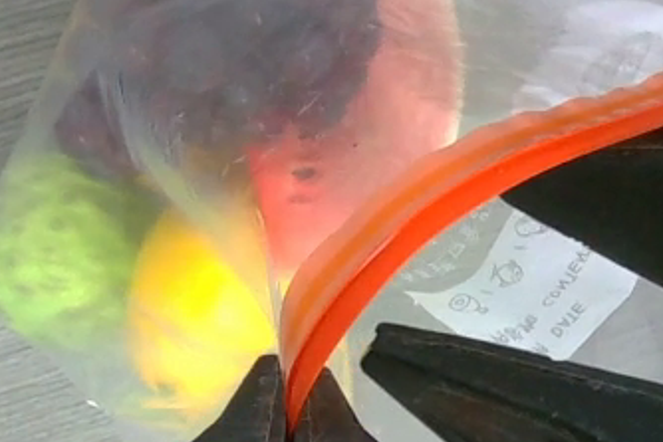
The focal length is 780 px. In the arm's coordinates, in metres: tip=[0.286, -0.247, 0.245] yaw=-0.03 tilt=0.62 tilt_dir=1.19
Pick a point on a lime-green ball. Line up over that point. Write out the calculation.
Lime-green ball: pixel (50, 242)
Going straight down, the gripper lands at: (177, 177)
Gap right in the image: about -0.058 m
Gap up in the image: about -0.028 m
Image right, in the arm's axes = (cos(yaw), sin(yaw)) = (cos(-0.03), sin(-0.03)) = (1.000, -0.030)
Image up, in the arm's axes = (-sin(yaw), cos(yaw)) = (0.030, 1.000)
Move = gap right * image right + gap up * image up = -0.058 * (1.000, -0.030) + (-0.028) * (0.030, 1.000) = (-0.059, -0.026) m
Target = tip + move = (0.286, -0.247) + (-0.059, -0.026) = (0.227, -0.273) m
Distance to move = sqrt((-0.059)^2 + (-0.026)^2) = 0.064 m
Lined up already (within 0.02 m)? 0.064 >= 0.02, so no
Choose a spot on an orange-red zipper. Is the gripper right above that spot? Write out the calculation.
Orange-red zipper: pixel (497, 163)
Going straight down, the gripper lands at: (177, 177)
Gap right in the image: about 0.027 m
Gap up in the image: about 0.044 m
Image right, in the arm's axes = (cos(yaw), sin(yaw)) = (cos(-0.03), sin(-0.03)) = (1.000, -0.030)
Image up, in the arm's axes = (-sin(yaw), cos(yaw)) = (0.030, 1.000)
Move = gap right * image right + gap up * image up = 0.027 * (1.000, -0.030) + 0.044 * (0.030, 1.000) = (0.028, 0.043) m
Target = tip + move = (0.286, -0.247) + (0.028, 0.043) = (0.314, -0.204) m
Distance to move = sqrt(0.028^2 + 0.043^2) = 0.051 m
Lined up (within 0.02 m)? 0.051 >= 0.02, so no
